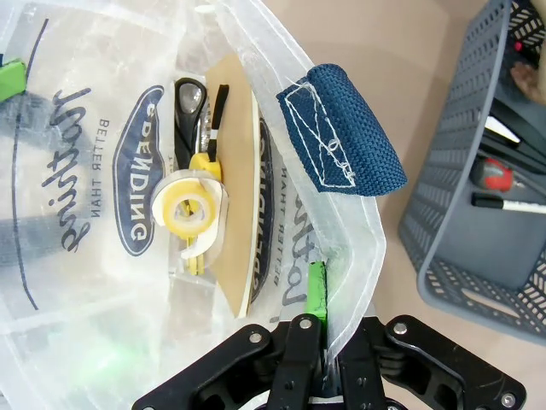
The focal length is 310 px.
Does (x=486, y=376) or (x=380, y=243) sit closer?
(x=486, y=376)

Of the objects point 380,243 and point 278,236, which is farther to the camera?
point 278,236

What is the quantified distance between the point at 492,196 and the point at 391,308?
17.1cm

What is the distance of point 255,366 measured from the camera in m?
0.10

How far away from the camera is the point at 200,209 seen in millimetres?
209

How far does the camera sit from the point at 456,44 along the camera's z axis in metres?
0.28

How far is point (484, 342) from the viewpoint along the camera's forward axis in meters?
0.31

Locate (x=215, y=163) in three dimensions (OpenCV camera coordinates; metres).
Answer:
(-0.037, -0.035, 0.212)

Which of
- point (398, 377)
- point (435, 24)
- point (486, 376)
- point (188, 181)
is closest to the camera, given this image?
point (486, 376)

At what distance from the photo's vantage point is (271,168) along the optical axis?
0.17 metres

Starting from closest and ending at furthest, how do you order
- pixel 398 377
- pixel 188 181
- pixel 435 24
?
pixel 398 377, pixel 188 181, pixel 435 24

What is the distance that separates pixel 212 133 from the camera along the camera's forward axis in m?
0.21

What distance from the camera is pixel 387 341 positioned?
0.09 meters

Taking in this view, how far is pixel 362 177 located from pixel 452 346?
63 millimetres

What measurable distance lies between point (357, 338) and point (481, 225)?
0.30 m

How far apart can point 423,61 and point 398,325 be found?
320 millimetres

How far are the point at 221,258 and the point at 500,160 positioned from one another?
0.956 feet

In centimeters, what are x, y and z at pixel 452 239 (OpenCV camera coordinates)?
(20.4, 2.8, 30.4)

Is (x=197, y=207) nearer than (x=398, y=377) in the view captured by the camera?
No

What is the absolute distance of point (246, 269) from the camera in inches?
6.99

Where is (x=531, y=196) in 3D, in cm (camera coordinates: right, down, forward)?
(30.6, -2.2, 26.9)

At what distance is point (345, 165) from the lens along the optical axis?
9.7 centimetres

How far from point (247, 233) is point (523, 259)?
34.7 cm
